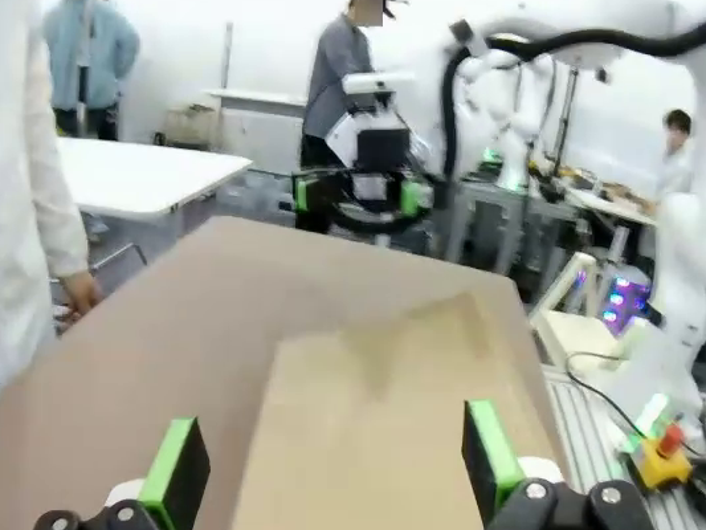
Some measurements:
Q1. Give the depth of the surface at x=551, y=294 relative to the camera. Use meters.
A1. 1.265 meters

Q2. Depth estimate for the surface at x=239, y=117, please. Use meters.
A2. 3.508 meters

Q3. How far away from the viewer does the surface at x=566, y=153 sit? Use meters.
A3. 2.344 meters

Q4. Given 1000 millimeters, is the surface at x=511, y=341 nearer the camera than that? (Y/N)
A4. Y

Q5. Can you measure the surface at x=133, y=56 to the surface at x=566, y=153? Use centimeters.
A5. 231.2 centimeters

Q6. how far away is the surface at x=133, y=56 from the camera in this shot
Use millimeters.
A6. 2145 millimeters

